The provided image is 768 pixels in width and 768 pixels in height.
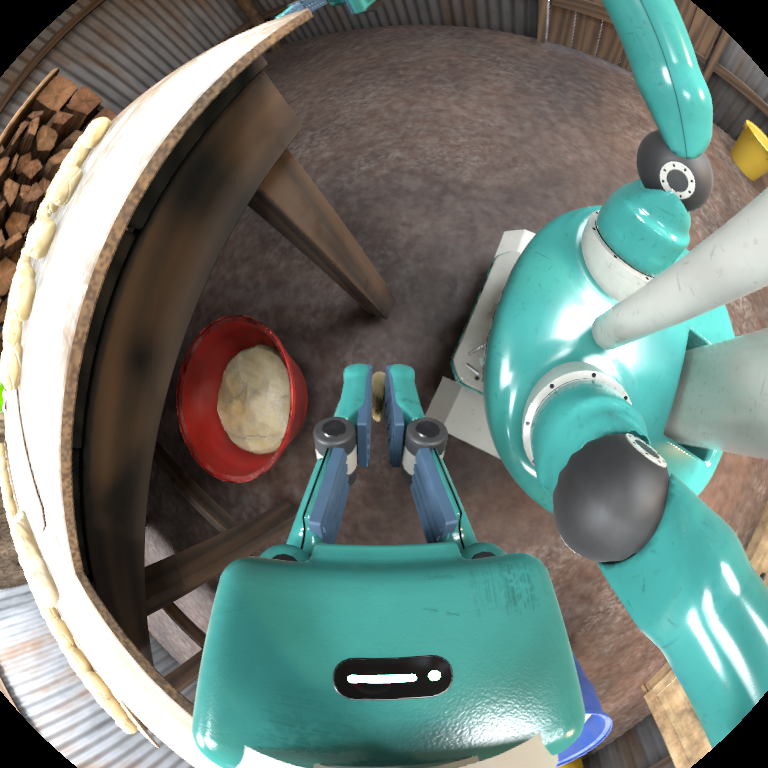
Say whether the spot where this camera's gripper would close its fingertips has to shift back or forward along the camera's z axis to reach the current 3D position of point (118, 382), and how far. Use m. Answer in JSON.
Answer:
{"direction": "forward", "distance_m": 0.045}

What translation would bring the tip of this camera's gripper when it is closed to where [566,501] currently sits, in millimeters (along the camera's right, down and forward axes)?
(139, 80, 45)

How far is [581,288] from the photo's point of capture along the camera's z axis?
1.129ft

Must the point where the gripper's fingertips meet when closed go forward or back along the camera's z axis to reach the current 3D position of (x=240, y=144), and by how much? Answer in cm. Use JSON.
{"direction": "forward", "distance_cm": 4.3}

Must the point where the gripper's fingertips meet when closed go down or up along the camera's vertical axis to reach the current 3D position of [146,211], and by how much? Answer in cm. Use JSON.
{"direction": "up", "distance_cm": 13.4}

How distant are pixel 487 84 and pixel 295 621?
1589 millimetres

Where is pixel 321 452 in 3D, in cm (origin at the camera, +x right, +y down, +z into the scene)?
(-2.2, 2.4, 9.9)

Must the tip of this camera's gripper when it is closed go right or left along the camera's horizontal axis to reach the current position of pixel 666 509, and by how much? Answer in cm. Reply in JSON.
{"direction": "right", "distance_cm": 20.0}

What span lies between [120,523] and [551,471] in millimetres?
472

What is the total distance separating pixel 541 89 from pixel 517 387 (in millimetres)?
1422

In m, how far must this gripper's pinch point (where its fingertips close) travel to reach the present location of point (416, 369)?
0.643

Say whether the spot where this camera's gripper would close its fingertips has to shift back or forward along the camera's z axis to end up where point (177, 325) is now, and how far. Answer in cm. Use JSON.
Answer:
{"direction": "forward", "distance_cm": 8.7}

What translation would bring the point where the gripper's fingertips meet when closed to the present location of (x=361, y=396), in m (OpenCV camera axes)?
(-0.007, -0.003, -0.018)

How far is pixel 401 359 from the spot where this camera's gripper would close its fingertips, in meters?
0.653

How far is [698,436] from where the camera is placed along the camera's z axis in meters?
0.242

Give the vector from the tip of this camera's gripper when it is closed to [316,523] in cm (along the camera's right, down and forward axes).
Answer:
(-1.5, 2.8, -6.6)

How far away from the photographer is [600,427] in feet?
0.707

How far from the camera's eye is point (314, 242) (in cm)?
38.2

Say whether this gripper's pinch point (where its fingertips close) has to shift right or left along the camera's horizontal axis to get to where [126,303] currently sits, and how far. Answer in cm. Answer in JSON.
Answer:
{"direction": "left", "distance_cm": 20.0}

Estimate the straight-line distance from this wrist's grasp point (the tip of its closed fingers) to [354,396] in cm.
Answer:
2.1
